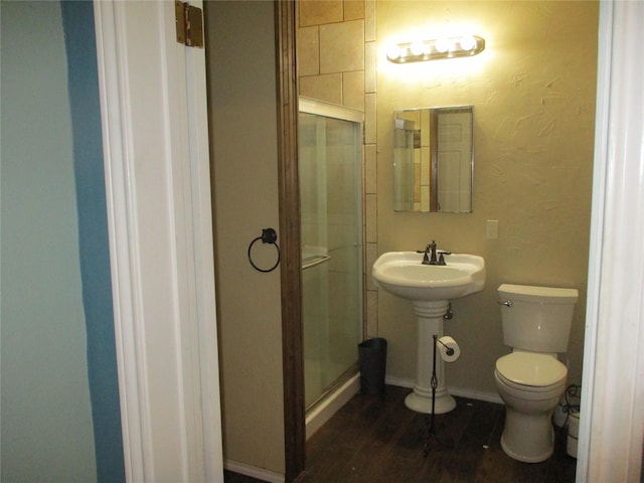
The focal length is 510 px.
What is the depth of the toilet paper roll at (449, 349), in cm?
259.6
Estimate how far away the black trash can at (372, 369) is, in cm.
331.2
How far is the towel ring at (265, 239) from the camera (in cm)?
220.1
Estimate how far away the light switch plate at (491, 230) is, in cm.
302.7
